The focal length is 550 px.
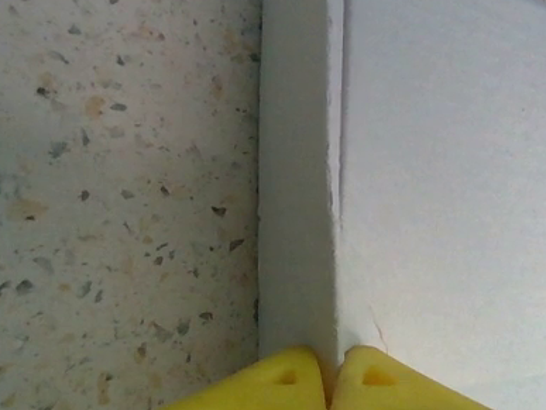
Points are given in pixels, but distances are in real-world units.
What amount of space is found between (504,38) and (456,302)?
0.058 metres

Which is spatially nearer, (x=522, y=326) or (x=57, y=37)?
(x=57, y=37)

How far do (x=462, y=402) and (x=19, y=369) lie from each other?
63mm

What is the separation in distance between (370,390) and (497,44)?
8.0 centimetres

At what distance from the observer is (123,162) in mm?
94

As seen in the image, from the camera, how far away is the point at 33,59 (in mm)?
85

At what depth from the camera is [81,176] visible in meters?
0.090

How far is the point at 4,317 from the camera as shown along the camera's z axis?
8.3 centimetres

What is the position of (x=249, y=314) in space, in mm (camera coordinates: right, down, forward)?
(-5, 22, 111)

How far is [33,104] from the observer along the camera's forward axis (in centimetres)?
8.5

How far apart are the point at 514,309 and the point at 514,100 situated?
45mm

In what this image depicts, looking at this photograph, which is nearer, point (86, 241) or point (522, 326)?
point (86, 241)

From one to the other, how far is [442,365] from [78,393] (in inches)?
2.50

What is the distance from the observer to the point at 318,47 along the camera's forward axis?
94 mm

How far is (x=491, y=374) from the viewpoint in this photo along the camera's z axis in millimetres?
110

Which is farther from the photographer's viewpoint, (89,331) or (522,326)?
(522,326)

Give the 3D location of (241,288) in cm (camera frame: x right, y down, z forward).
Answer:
(-0.6, 1.6, 11.0)

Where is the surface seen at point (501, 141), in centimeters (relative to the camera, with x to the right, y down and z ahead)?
(4.9, -1.4, 11.3)

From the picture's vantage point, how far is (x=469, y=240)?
107mm

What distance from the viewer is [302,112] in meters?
0.098
